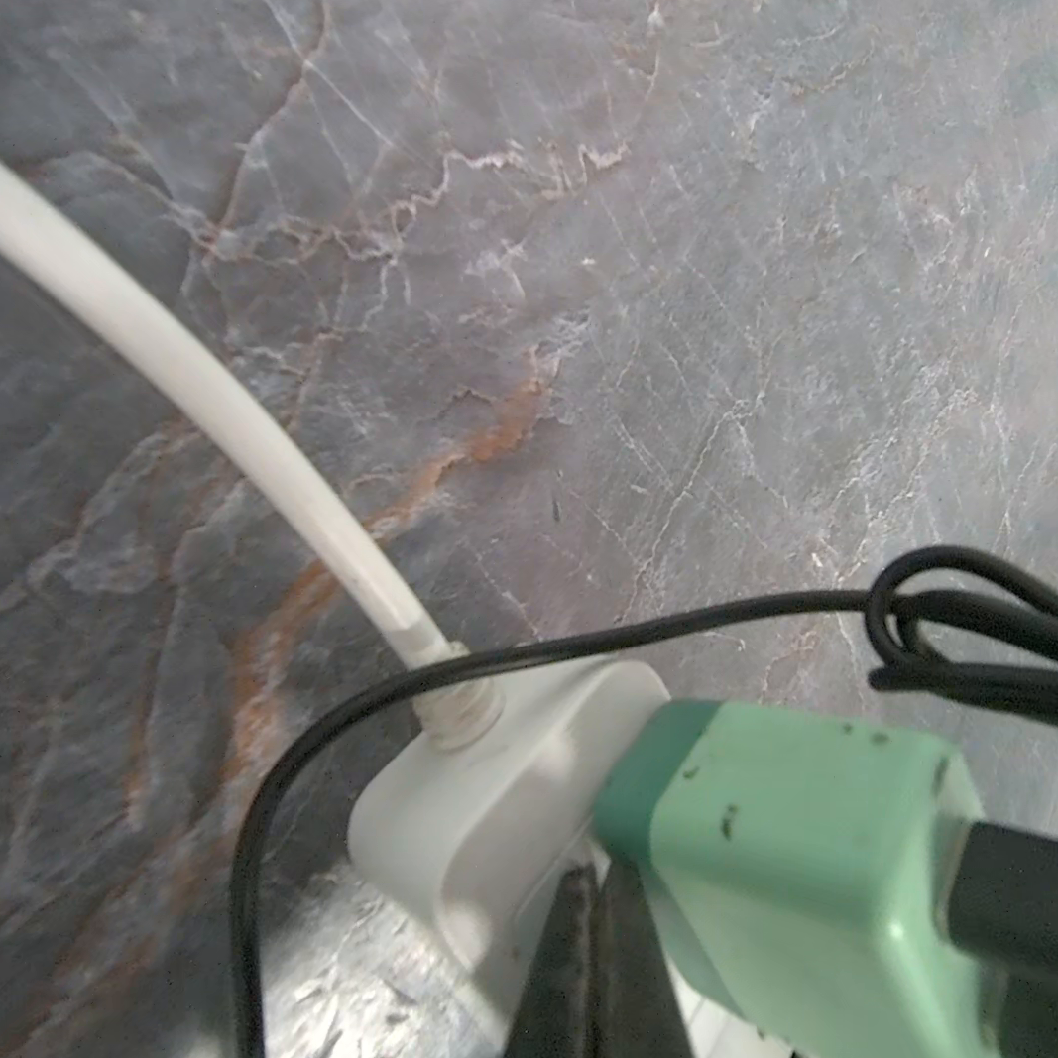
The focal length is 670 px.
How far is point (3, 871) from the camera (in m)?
0.080
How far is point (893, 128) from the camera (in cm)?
23.4
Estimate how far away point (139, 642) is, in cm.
9.0
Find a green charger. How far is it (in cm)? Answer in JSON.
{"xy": [790, 824], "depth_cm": 7.6}
